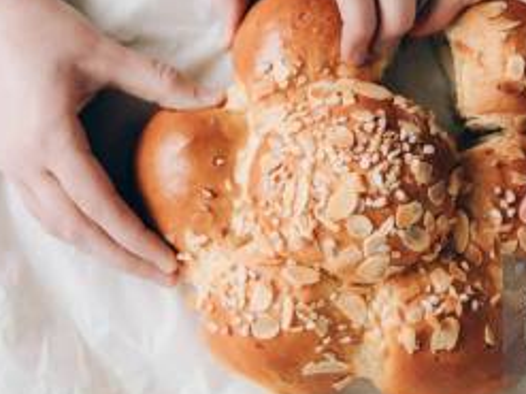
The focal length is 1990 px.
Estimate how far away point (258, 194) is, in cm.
92.9
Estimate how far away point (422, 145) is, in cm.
92.3
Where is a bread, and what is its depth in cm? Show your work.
Pixel: (354, 207)
Opposite edges: (235, 369), (507, 3)
Apparent span = sqrt((507 - 235)^2 + (369 - 3)^2) = 456 px
Physical span ≈ 21.5 cm
Distance = focal length * physical span / apparent span = 1990 * 21.5 / 456 = 93.8 cm
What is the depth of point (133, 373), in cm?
98.6
